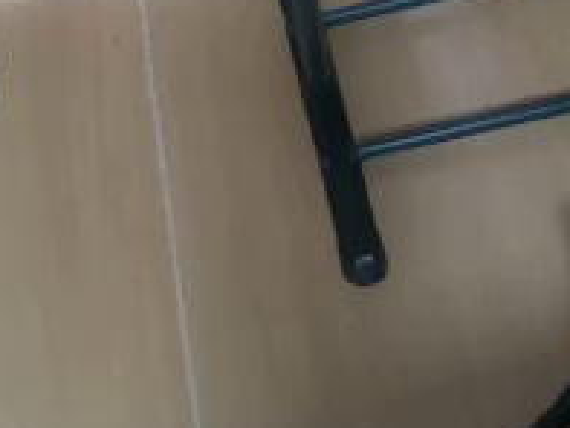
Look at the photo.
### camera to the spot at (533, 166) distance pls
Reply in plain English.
Around 85.7 cm.

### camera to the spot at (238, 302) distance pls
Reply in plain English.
Around 84.3 cm.

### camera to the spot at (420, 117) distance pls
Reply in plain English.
Around 89.0 cm.

